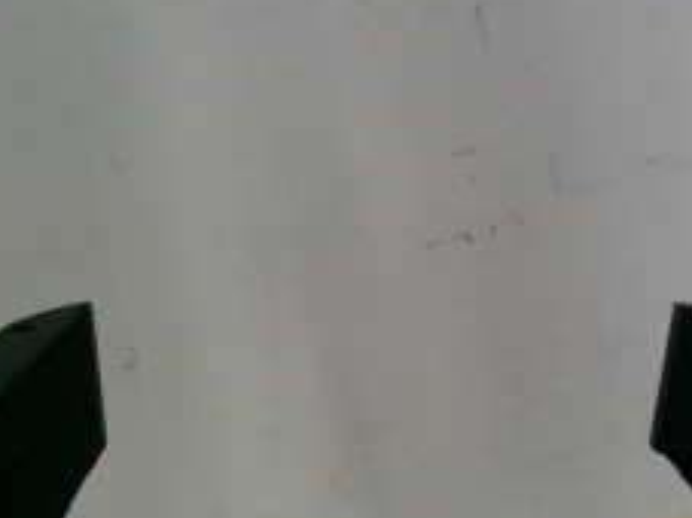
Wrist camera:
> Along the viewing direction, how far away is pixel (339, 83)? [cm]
21.4 centimeters
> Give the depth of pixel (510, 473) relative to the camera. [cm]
22.5 centimeters
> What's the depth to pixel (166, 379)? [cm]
21.5 centimeters
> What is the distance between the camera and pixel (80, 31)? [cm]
20.7 centimeters
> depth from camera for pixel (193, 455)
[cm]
21.7 centimeters
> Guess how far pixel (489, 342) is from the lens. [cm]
22.2 centimeters
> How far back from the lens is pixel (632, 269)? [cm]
22.5 centimeters
